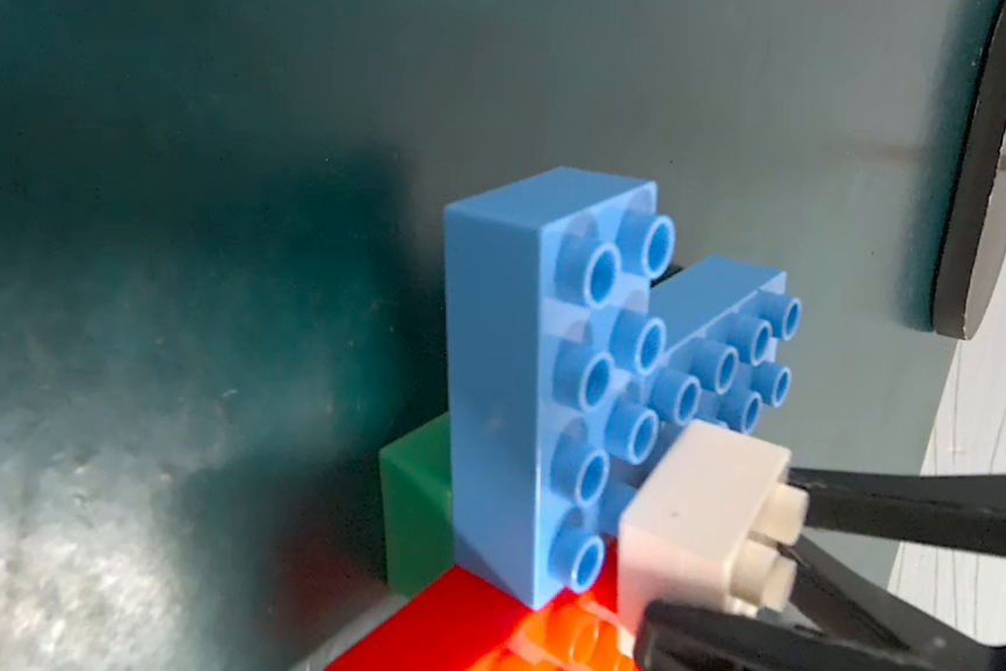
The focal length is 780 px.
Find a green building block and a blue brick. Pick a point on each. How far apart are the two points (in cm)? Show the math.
Green building block: pixel (418, 457), depth: about 14.7 cm
Blue brick: pixel (557, 250), depth: about 11.0 cm
Offset in the image plane: about 3.8 cm
Depth offset = 14.7 - 11.0 = 3.7 cm
Total distance = sqrt(offset in the image plane^2 + depth offset^2) = sqrt(3.8^2 + 3.7^2) = 5.3 cm
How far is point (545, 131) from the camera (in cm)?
16.2
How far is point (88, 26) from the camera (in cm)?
9.3
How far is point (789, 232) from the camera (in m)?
0.280
